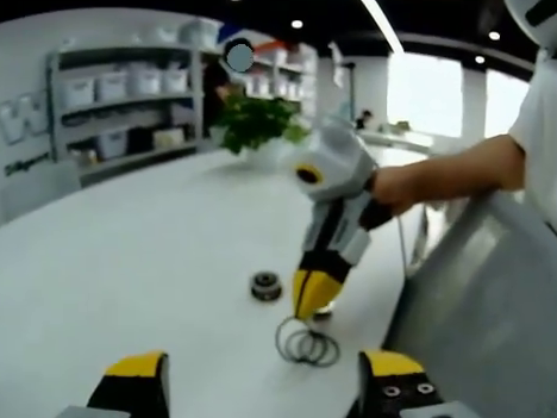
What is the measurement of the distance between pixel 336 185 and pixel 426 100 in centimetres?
525.3

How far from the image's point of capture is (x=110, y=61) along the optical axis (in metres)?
1.77

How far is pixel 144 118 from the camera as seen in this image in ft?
7.84

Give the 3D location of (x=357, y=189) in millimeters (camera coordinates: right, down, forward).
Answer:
(77, -20, 240)

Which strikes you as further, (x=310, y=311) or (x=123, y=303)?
(x=123, y=303)

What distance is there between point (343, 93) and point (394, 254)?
5.05 metres

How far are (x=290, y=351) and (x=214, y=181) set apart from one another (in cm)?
70.0

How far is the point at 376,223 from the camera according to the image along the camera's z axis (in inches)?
10.16

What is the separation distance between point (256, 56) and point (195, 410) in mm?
3681

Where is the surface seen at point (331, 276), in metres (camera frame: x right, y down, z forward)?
(0.048, 0.060, 0.219)

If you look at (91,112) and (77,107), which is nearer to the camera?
(77,107)

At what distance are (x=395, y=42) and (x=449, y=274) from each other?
501.6 cm

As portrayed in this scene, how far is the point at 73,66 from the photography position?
4.871 ft

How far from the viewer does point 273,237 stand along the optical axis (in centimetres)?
47.2

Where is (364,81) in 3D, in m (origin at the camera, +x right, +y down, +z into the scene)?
(1.824, -2.688, 4.626)

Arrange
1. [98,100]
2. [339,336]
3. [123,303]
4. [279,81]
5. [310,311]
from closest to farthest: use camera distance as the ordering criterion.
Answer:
1. [310,311]
2. [339,336]
3. [123,303]
4. [98,100]
5. [279,81]

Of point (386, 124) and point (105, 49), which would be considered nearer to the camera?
point (105, 49)

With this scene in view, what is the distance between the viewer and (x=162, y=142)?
234.3 centimetres

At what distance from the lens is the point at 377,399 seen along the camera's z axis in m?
0.06

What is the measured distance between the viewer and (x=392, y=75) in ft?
14.10

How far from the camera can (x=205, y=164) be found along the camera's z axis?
3.697 ft

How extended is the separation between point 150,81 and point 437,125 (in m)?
4.77

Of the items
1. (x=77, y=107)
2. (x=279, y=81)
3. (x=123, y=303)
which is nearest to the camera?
(x=123, y=303)
